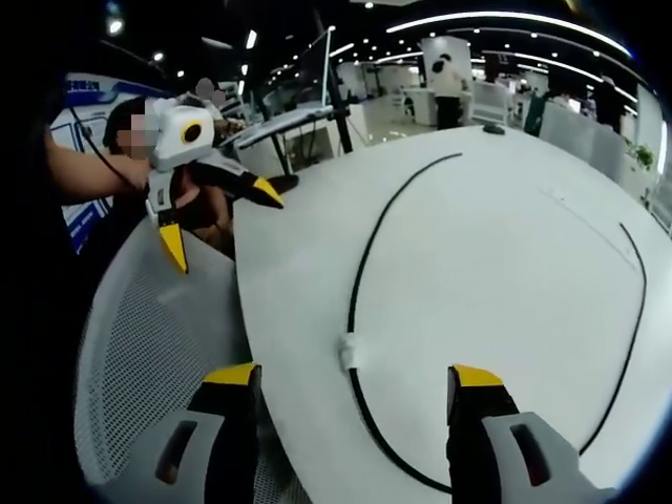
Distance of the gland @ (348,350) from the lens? 19.6 centimetres
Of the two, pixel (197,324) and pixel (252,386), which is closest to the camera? pixel (252,386)
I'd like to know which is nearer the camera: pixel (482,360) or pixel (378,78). pixel (482,360)
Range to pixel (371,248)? 29.2 centimetres
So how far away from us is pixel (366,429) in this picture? 14.1 centimetres
